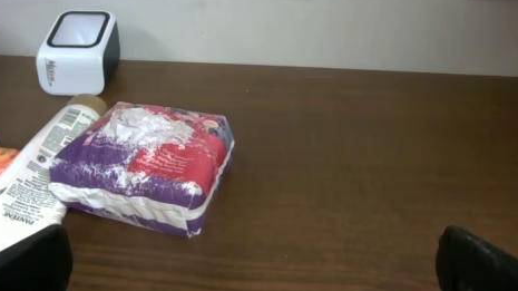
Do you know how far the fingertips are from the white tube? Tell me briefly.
10.1 inches.
